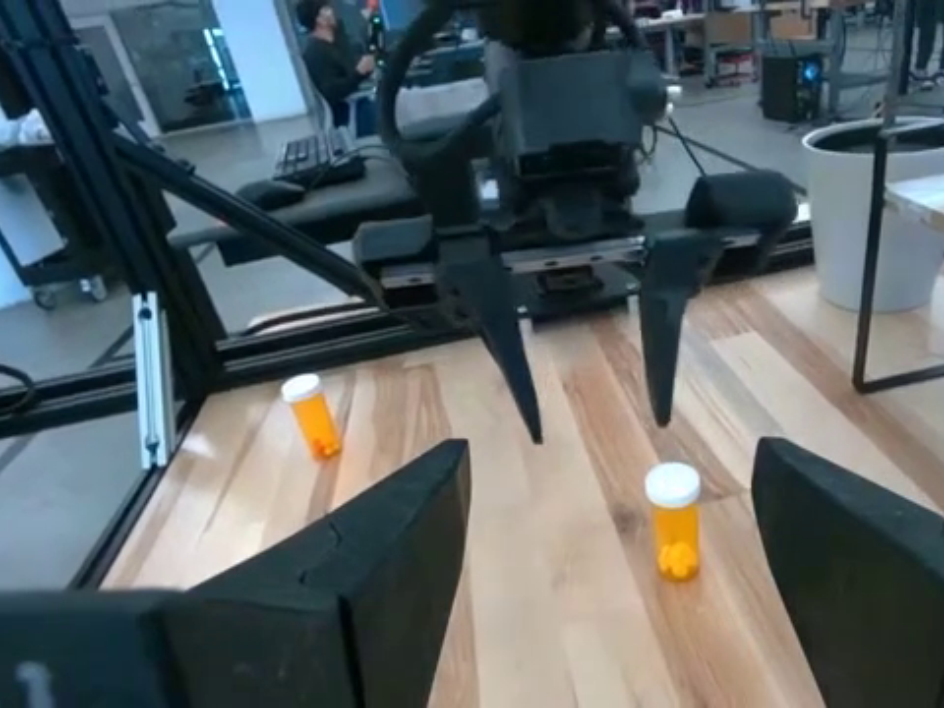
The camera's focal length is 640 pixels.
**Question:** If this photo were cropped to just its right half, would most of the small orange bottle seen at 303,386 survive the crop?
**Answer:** No.

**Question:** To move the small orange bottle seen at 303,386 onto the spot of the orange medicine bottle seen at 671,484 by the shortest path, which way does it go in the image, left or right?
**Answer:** Right.

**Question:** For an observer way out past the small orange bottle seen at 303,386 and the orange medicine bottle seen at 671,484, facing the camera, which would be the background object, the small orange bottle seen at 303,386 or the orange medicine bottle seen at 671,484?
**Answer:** The orange medicine bottle.

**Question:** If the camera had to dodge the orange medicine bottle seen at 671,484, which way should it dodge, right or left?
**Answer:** Left.

